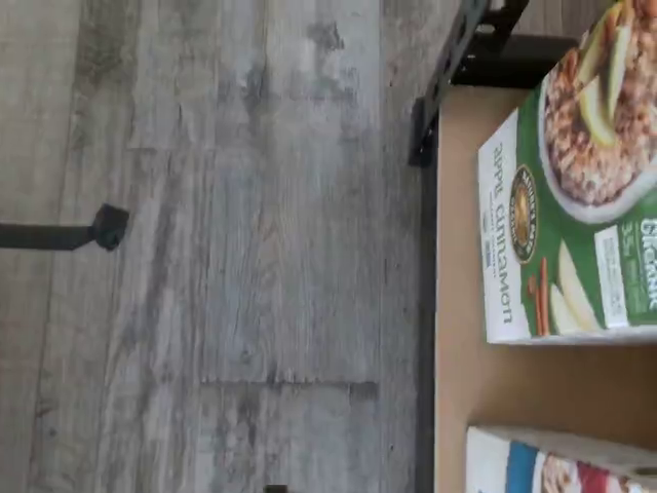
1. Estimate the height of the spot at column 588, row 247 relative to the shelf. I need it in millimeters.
About 149 mm.
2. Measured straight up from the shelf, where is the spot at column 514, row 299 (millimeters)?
About 64 mm.
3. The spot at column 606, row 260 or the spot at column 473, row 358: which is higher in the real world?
The spot at column 606, row 260.
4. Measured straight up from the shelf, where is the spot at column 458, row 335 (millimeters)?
About 0 mm.
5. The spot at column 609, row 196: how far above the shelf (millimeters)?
About 168 mm.
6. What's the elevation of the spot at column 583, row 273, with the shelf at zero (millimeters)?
About 142 mm.
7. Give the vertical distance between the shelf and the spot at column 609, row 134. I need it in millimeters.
About 170 mm.
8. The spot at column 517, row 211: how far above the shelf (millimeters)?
About 77 mm.
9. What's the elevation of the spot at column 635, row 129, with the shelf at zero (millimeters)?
About 186 mm.
